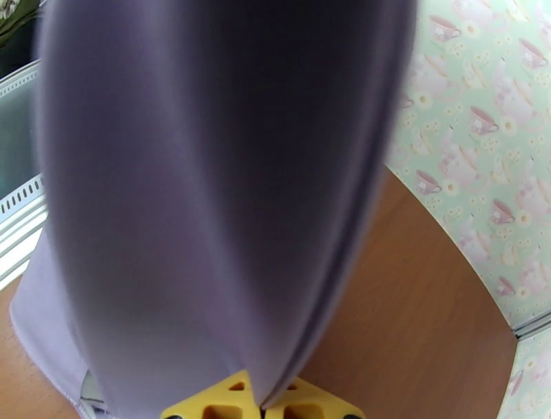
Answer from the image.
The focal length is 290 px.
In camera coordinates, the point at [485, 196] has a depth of 45.3 cm.
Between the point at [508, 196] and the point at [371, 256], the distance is 34.7 cm.
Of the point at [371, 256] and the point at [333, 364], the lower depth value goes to the point at [333, 364].
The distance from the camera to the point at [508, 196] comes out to 41.1 cm.
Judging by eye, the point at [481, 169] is 43.6 cm from the camera.
